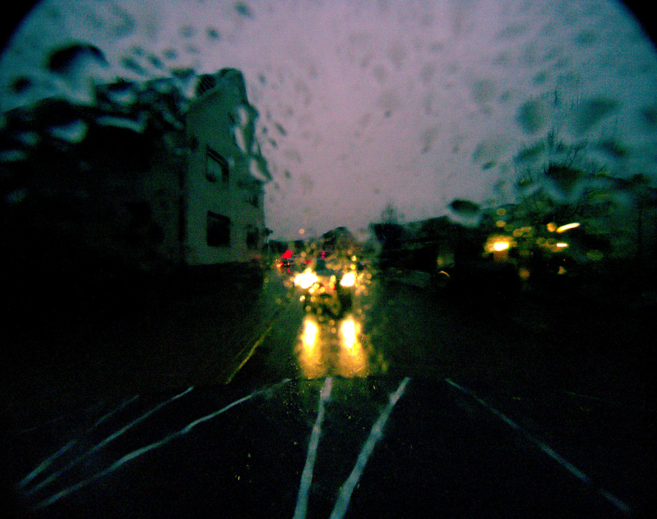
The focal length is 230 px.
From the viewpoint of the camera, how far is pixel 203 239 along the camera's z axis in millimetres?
9311

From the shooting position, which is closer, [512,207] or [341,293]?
[341,293]

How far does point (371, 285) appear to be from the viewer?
14.7m

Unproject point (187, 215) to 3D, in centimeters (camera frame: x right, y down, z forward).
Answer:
(-512, -168, 833)

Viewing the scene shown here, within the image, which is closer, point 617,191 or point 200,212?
point 200,212

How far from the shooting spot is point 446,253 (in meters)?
18.2

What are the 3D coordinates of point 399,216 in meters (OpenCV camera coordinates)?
(6.12, -3.99, 20.20)

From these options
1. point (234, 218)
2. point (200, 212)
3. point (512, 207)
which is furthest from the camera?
point (512, 207)

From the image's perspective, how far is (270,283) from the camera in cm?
1580

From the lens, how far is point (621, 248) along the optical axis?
18.6 meters

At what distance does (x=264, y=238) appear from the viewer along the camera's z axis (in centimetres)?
1641

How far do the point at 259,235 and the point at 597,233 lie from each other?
2808cm

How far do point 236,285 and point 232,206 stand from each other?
13.2 ft

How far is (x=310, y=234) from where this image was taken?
155 ft

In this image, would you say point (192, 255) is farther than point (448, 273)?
No

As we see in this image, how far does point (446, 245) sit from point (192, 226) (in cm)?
1743

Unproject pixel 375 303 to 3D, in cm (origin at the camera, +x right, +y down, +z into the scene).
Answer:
(175, 156, 877)

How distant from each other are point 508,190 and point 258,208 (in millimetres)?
13041

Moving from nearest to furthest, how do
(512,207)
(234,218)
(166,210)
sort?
(166,210)
(234,218)
(512,207)

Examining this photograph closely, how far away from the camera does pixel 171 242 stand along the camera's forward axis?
835cm

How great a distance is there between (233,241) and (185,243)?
3456 millimetres

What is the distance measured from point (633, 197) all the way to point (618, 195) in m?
0.90

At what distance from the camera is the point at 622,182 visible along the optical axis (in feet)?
70.9
